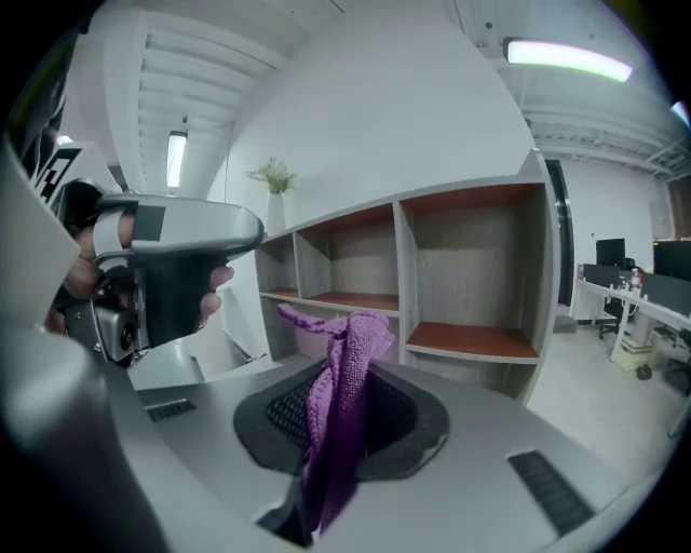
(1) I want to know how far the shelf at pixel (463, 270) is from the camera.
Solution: 0.323 m
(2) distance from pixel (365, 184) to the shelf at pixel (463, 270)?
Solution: 0.350 m
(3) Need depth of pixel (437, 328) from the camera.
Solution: 0.336 m
